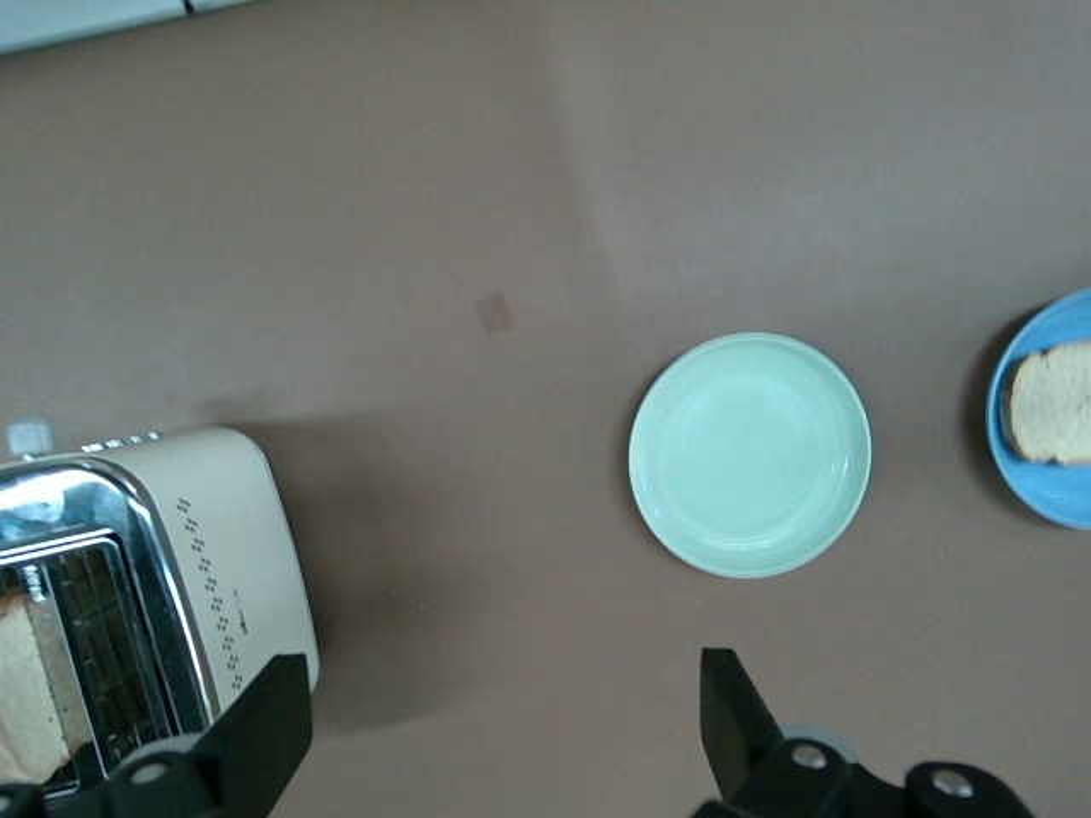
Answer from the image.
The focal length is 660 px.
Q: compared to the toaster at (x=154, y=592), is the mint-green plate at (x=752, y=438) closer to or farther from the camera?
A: farther
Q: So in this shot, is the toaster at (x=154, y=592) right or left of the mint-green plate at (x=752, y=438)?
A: left
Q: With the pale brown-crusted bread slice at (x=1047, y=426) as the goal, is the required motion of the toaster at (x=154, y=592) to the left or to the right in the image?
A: right
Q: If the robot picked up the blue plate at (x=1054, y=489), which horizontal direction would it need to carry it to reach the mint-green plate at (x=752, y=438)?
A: left
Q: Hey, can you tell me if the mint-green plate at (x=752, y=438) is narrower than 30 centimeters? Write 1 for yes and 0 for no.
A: 1
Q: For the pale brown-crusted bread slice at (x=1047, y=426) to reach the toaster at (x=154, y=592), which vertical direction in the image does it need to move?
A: down
